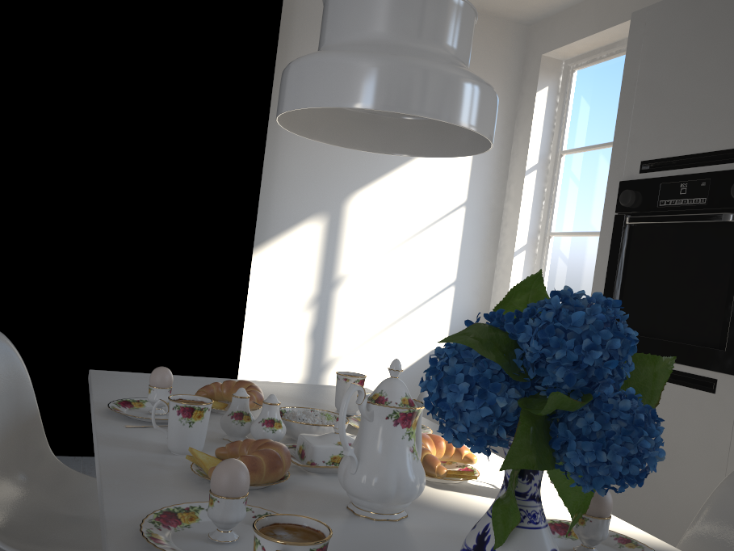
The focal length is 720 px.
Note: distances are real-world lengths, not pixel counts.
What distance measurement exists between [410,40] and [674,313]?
1611 millimetres

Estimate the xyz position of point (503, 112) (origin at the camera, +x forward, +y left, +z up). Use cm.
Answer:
(426, -80, 95)

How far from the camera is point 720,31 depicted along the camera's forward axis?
2.33 meters

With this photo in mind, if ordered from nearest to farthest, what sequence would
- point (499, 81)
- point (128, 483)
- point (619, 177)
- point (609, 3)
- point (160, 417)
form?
1. point (128, 483)
2. point (160, 417)
3. point (619, 177)
4. point (609, 3)
5. point (499, 81)

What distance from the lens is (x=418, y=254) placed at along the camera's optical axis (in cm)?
410

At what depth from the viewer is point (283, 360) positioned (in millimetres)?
3829

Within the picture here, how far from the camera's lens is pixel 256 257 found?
375 centimetres

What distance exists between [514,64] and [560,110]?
1.30ft

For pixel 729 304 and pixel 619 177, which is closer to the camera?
pixel 729 304

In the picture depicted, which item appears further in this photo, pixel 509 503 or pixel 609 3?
pixel 609 3

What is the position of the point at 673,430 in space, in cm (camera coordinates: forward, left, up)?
(228, -97, -49)

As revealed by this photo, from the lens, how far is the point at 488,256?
428 cm

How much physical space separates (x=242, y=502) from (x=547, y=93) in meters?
3.76

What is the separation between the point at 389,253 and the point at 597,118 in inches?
52.1

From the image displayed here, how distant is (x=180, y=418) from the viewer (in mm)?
1193

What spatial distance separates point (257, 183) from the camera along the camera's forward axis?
3531 mm

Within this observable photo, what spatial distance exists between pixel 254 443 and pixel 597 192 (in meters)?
3.11

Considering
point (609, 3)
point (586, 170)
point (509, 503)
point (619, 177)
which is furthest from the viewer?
point (586, 170)

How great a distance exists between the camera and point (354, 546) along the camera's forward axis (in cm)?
90

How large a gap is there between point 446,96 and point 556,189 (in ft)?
10.5

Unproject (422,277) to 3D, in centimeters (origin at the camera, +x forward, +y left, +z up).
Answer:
(412, -32, -1)

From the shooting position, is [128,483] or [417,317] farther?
[417,317]

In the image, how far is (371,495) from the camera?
0.99 meters
